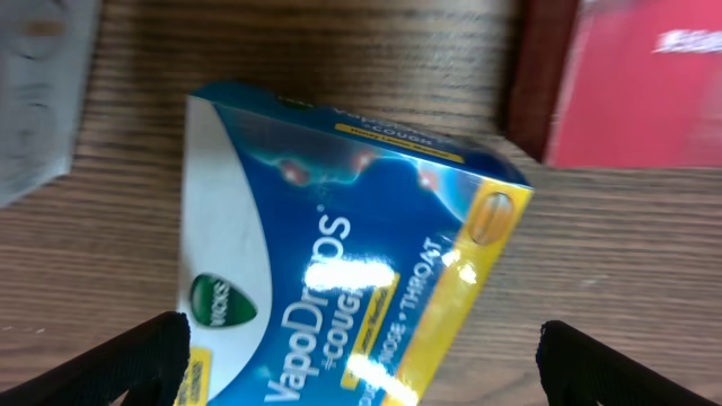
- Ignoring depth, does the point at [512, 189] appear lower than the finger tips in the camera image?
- No.
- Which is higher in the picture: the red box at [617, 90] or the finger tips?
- In the picture, the red box at [617, 90] appears higher than the finger tips.
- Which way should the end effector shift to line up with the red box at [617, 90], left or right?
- Pretty sure it's right.
